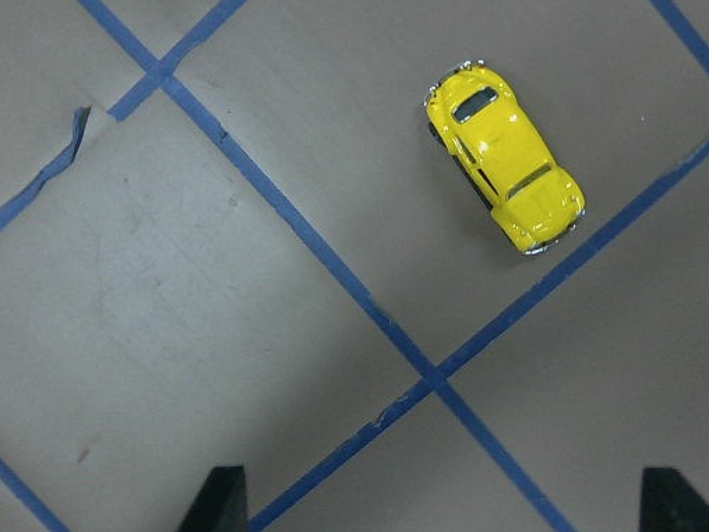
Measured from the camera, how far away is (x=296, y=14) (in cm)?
36.1

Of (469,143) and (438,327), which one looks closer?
(469,143)

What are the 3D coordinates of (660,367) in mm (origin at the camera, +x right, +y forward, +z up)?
(183, 378, -61)

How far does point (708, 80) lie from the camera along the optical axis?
1.163 feet

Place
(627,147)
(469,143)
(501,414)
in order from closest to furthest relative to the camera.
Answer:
(469,143) → (627,147) → (501,414)

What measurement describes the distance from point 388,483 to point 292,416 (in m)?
0.072

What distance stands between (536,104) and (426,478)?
0.761 feet

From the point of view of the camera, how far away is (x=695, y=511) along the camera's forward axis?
12.1 centimetres

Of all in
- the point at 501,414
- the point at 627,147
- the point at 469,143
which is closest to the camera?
the point at 469,143

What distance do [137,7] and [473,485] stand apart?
0.341 metres

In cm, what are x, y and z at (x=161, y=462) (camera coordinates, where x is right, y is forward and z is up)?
(-11.7, 40.2, -11.9)

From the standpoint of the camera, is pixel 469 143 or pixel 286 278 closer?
pixel 469 143

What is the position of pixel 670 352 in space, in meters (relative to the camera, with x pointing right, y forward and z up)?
(0.188, 0.377, -0.052)

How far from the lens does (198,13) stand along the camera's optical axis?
0.364 meters

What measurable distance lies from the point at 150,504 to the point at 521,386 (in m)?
0.237

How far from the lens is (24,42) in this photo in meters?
0.371

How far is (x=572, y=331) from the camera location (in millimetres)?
378

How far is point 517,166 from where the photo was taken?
0.340 metres

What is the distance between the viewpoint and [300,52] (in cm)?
36.4

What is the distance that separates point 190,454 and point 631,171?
311 millimetres

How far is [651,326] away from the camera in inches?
14.78

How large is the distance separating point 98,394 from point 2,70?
0.640ft

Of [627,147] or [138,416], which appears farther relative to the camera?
[138,416]
